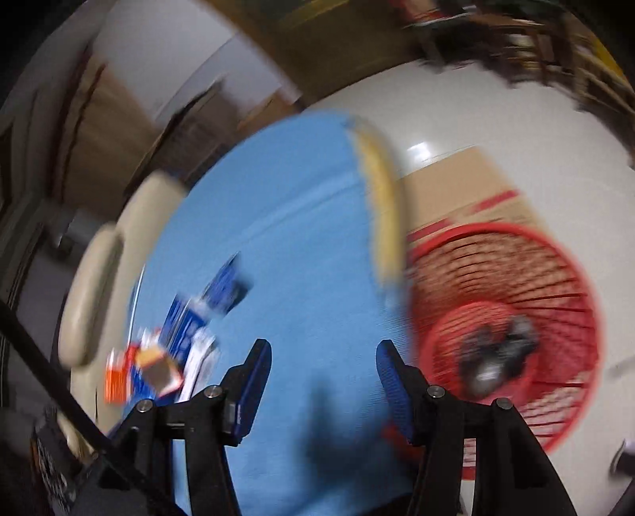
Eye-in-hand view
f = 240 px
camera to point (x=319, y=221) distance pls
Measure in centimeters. 26 centimeters
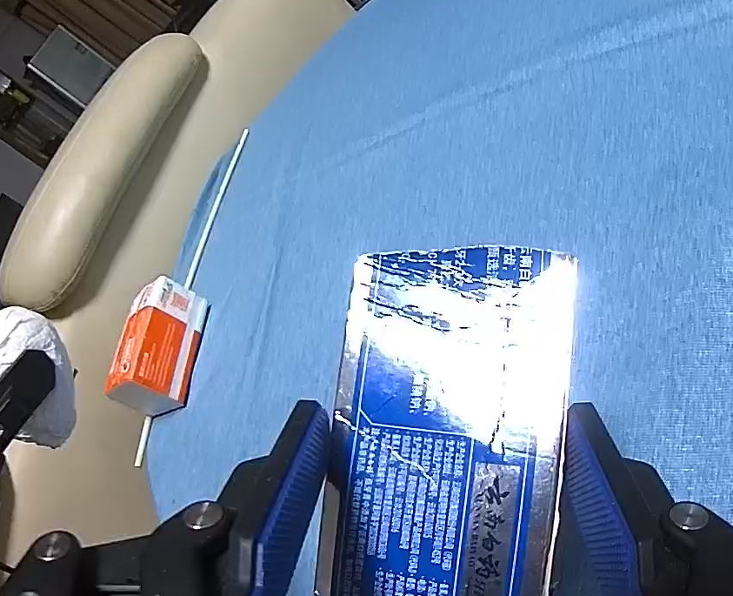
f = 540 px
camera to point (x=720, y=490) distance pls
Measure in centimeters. 16 centimeters
